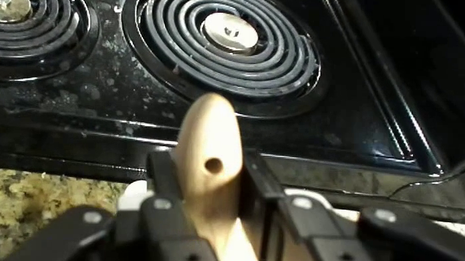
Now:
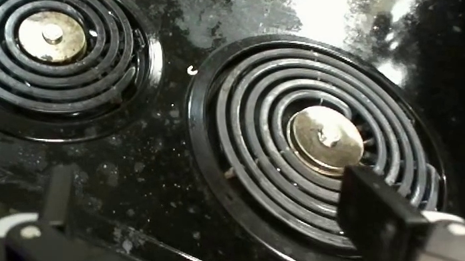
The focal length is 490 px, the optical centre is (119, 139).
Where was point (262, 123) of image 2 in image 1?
[184, 31]
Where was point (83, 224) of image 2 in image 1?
[91, 125]
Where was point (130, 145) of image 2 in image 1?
[97, 68]
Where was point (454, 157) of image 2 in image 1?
[313, 29]
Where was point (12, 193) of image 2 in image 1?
[28, 118]
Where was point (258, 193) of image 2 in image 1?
[202, 76]
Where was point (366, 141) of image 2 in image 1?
[256, 28]
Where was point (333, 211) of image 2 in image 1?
[254, 76]
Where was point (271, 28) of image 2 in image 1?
out of view
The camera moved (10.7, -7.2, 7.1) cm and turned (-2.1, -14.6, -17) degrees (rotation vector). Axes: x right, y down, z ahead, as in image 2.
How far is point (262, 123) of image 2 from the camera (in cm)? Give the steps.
Match in image 1: (184, 31)
Lens distortion: small
Without the rotation = (184, 31) rotated by (2.1, 14.6, 17) degrees = (353, 48)
Disparity in x = 353 - 262 = 91 px
Pixels from centre = 353 - 119 = 234 px
Depth = (focal length * move right - pixels from centre * move ahead) / disparity = (490 * 10.7 - 234 * 7.1) / 91 = (5243 - 1661.4) / 91 = 3581.6 / 91 = 39.4 cm
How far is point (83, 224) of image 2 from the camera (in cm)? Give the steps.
Match in image 1: (91, 125)
Lens distortion: small
Without the rotation = (91, 125) rotated by (2.1, 14.6, 17) degrees = (224, 118)
Disparity in x = 224 - 83 = 141 px
Pixels from centre = 224 - 119 = 105 px
Depth = (focal length * move right - pixels from centre * move ahead) / disparity = (490 * 10.7 - 105 * 7.1) / 141 = (5243 - 745.5) / 141 = 4497.5 / 141 = 31.9 cm
